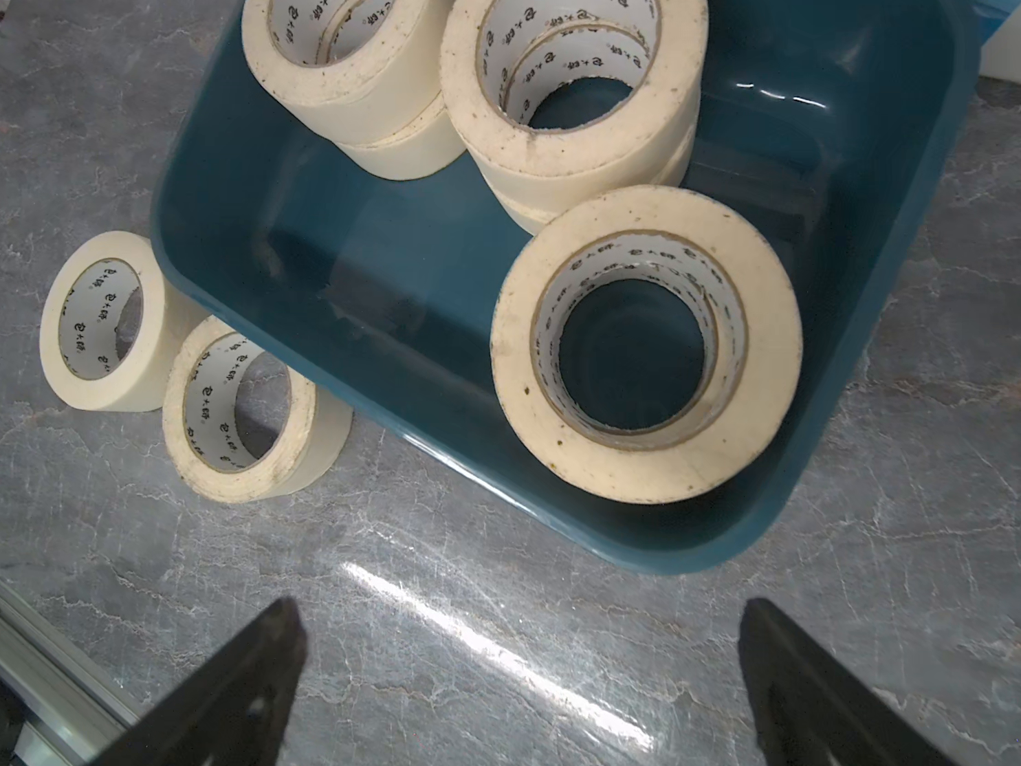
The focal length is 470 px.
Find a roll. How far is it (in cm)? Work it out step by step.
Location: (667, 237)
Opposite edges: (519, 437), (774, 253)
Apparent span = √((774 - 519)² + (437 - 253)²) = 314 px
Actual span ≈ 11.4 cm
Distance = focal length × actual span / apparent span = 470 × 11.4 / 314 = 17.1 cm
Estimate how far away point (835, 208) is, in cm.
22.7
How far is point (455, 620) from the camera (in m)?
0.262
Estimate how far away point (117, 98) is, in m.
0.411
